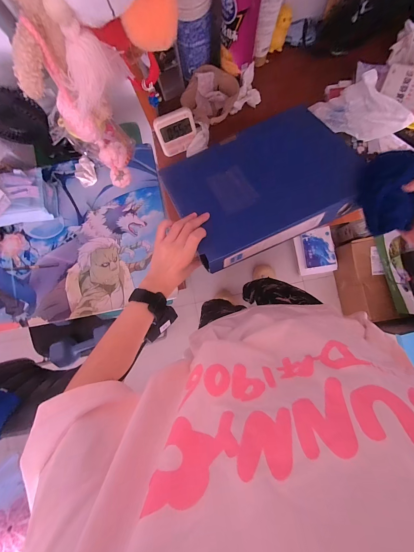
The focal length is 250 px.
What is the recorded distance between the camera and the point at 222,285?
1.38 meters

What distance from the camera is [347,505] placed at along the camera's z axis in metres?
0.14

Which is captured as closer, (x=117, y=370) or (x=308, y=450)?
(x=308, y=450)

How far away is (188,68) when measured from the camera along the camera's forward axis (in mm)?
518

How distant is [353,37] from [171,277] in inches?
26.55

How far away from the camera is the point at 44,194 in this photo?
0.60m

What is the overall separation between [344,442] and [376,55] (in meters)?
0.80

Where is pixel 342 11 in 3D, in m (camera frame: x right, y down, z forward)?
(0.282, -0.552, 0.518)

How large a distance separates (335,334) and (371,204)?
0.717ft

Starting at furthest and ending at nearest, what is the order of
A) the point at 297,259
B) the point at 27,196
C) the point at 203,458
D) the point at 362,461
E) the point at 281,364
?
the point at 297,259 → the point at 27,196 → the point at 281,364 → the point at 203,458 → the point at 362,461

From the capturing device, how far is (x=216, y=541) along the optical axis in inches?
5.53

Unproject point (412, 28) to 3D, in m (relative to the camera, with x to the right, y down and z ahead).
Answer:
(0.418, -0.504, 0.505)

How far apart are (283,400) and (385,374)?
0.310 ft

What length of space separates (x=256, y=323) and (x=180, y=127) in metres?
0.42

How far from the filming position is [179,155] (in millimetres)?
560

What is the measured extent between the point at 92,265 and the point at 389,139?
2.309ft

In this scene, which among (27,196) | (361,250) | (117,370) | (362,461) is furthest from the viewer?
(361,250)

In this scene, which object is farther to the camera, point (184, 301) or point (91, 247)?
point (184, 301)

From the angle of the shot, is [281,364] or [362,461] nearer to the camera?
[362,461]

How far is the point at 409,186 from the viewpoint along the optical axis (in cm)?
36.2

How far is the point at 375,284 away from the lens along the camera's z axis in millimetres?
1113

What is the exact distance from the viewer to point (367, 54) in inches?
22.52

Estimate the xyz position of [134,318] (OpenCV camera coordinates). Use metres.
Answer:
(-0.110, 0.064, 0.374)
